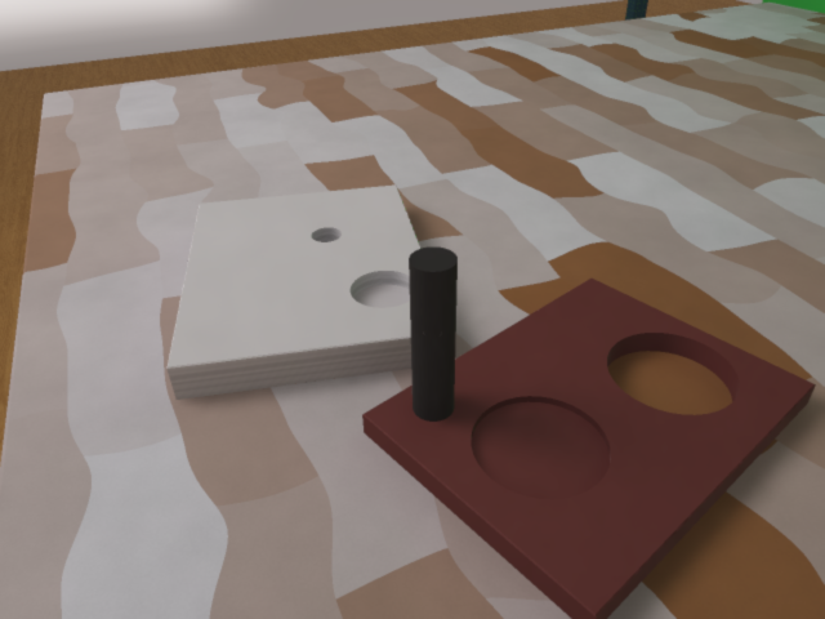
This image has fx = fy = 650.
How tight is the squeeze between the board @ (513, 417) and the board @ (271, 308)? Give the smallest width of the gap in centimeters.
0.7 cm
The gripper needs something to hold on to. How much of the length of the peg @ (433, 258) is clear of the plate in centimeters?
6.6 cm
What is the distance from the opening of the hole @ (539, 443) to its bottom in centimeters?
0.3 cm
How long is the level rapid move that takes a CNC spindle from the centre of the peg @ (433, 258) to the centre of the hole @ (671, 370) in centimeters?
9.9 cm
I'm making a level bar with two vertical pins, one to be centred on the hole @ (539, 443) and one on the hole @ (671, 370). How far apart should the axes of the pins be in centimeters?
7.1 cm
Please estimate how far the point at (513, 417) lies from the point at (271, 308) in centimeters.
11.9 cm
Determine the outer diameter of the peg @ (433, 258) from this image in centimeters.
1.6 cm
